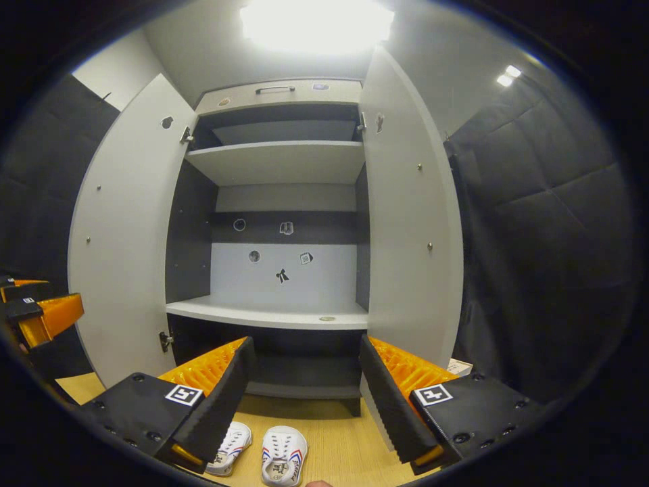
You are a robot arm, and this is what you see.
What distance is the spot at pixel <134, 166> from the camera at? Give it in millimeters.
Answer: 273 mm.
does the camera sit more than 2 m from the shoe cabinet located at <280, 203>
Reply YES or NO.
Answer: NO.
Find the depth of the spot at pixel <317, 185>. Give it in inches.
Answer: 29.0 in.
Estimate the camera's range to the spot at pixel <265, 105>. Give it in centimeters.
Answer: 46.6 cm.
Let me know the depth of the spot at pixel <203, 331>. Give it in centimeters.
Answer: 55.3 cm.
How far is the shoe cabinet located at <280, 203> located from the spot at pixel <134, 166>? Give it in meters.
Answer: 0.499 m.
